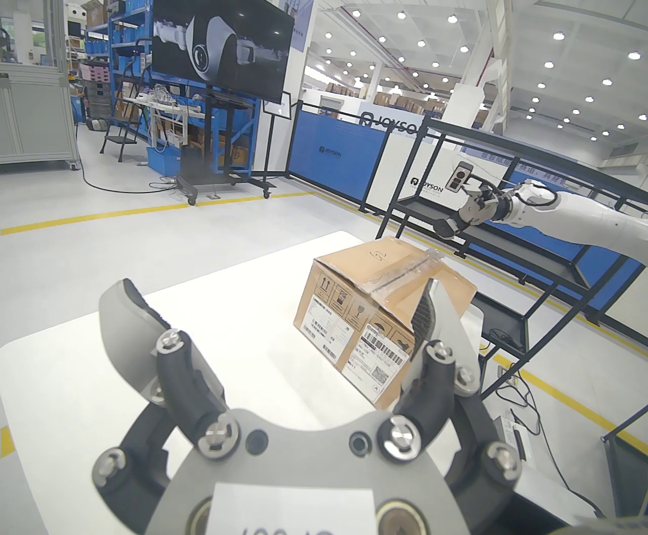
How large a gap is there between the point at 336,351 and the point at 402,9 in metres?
5.859

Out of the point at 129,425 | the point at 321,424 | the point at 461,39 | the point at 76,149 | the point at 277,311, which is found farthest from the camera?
the point at 461,39

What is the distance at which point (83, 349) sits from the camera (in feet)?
1.119

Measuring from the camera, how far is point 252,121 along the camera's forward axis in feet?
10.233

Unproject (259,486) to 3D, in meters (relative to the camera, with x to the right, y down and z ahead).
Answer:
(-0.011, 0.048, 0.052)

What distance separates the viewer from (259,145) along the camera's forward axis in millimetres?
3440

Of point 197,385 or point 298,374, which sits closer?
point 197,385

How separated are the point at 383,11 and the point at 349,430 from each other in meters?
6.088

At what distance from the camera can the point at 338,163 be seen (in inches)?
138.43

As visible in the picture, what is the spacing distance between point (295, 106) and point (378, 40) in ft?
9.106

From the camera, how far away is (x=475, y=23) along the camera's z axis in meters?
3.421

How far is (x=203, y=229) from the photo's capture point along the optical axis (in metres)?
2.018

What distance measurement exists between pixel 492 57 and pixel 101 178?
5.953 metres

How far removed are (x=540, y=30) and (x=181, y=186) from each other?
18.219 feet

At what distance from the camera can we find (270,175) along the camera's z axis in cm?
381.7

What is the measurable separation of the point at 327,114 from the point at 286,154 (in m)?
0.870

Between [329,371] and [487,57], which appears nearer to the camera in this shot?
[329,371]

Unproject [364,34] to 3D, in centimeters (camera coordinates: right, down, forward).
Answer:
(103.0, -444.5, 427.0)

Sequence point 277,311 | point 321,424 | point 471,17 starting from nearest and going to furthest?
point 321,424, point 277,311, point 471,17

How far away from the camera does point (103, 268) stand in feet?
4.476

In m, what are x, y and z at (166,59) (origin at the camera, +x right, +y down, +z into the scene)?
(-1.134, -1.685, 1.794)

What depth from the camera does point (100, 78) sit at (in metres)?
3.393

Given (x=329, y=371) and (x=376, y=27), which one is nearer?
(x=329, y=371)
